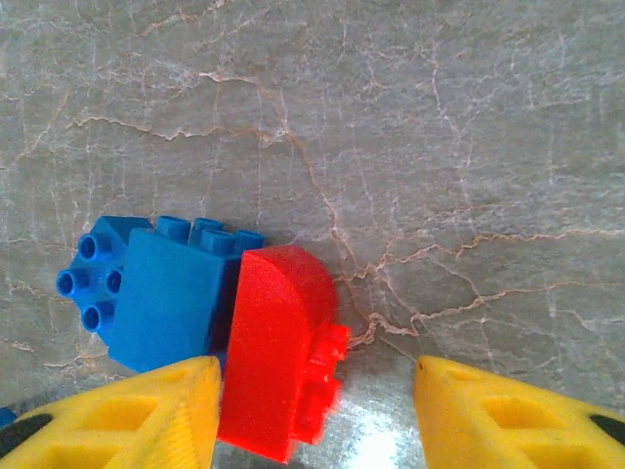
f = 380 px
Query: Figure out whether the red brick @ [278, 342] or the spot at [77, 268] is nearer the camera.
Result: The red brick @ [278, 342]
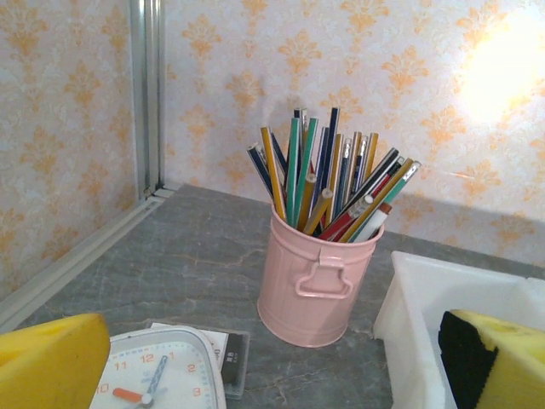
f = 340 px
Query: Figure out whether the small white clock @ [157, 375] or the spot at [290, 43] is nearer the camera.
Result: The small white clock @ [157, 375]
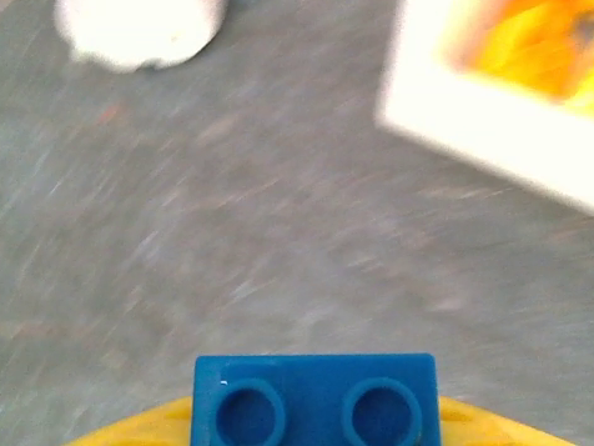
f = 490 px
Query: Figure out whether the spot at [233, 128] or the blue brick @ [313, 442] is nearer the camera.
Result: The blue brick @ [313, 442]
